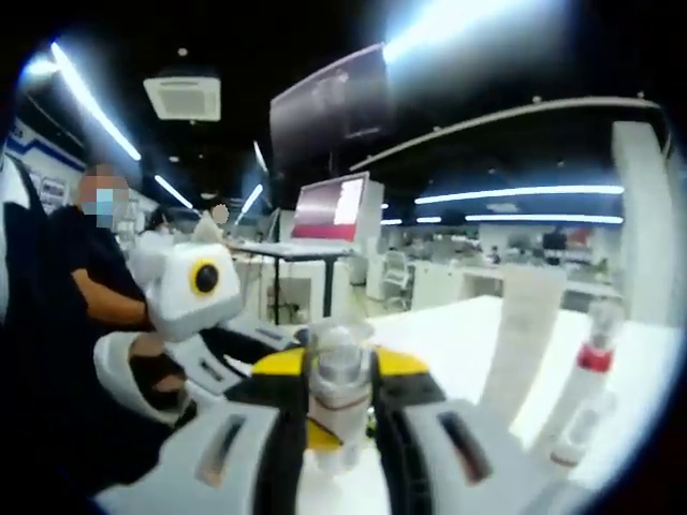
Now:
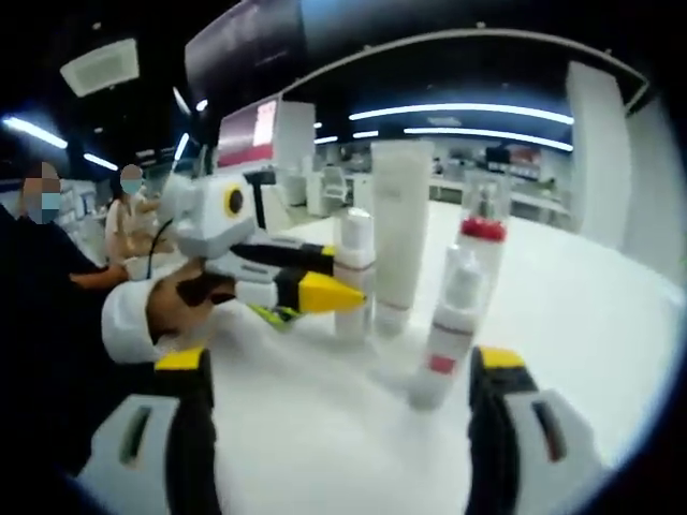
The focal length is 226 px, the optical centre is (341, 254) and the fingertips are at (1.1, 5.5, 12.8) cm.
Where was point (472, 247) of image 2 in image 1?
[586, 379]
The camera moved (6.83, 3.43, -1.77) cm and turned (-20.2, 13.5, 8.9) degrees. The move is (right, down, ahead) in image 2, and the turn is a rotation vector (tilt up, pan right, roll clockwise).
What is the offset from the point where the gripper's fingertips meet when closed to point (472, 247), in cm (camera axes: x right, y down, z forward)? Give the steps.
In image 1: (586, 379)
Lens distortion: too large to triangulate
Depth ≈ 14.2 cm
Right of the camera ≈ 9.4 cm
Down from the camera ≈ -0.5 cm
From the fingertips = (right, down, depth) - fingertips = (9.4, -0.5, 14.2) - (1.1, 5.5, 12.8) = (8.3, -6.0, 1.4) cm
Between the fingers? no
